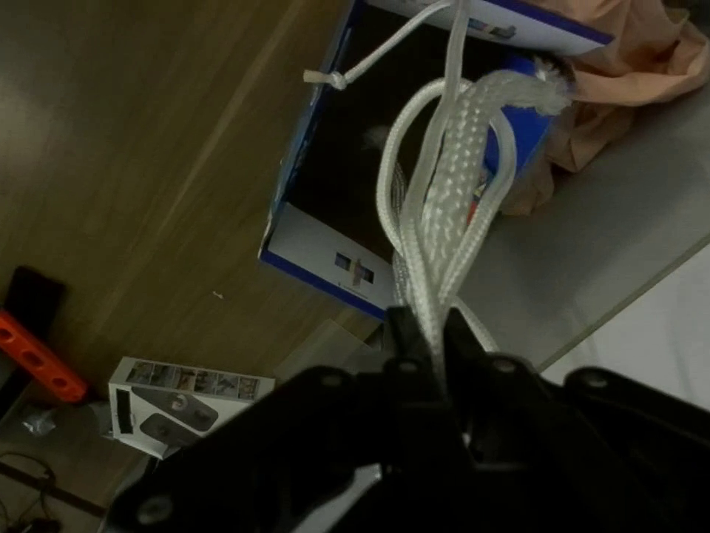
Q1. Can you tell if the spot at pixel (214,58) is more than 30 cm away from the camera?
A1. yes

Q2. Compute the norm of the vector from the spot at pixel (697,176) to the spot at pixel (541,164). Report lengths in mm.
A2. ~172 mm

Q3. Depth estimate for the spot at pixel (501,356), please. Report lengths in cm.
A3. ~13.4 cm

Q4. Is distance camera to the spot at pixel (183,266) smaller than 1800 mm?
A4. yes

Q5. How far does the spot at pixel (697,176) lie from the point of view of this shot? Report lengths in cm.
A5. ~47.1 cm

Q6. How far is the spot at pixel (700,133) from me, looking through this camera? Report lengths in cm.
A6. ~49.8 cm

